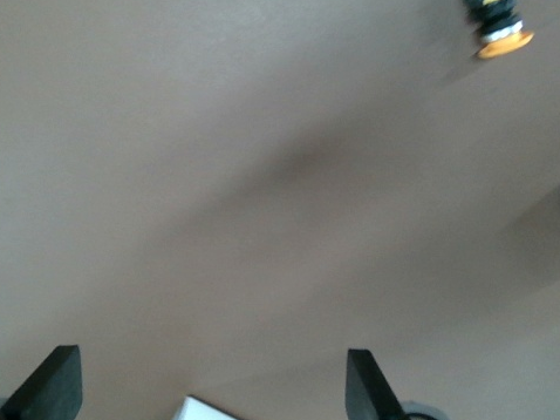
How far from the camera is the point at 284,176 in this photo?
0.44 metres

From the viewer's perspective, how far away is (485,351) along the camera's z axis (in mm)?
505

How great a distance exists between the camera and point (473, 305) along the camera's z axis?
484mm

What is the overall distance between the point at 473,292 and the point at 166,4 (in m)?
0.41

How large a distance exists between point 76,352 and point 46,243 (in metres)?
0.36

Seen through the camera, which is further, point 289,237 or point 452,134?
point 289,237

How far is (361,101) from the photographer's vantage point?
40.9 cm

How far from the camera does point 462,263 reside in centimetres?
46.7

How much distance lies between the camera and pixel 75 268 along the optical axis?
18.73 inches

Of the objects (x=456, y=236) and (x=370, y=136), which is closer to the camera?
(x=370, y=136)

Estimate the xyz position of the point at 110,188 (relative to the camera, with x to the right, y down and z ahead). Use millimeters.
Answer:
(-169, -22, 442)

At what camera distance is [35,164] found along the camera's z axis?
43.4 cm

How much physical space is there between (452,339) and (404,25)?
12.81 inches

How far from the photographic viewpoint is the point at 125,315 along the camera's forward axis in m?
0.50

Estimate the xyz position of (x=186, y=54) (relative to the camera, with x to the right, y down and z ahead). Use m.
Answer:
(-0.083, -0.139, 0.395)

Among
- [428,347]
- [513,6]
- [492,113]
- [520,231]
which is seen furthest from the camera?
[428,347]

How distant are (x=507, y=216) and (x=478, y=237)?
0.03 metres

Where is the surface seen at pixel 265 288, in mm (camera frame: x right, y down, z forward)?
(-16, 82, 481)

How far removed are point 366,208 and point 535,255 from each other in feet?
0.57

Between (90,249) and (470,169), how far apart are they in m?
0.39

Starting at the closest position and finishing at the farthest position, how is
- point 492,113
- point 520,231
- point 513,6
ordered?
point 513,6 → point 492,113 → point 520,231

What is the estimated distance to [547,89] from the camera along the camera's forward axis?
0.41 meters

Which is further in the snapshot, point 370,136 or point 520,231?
point 520,231
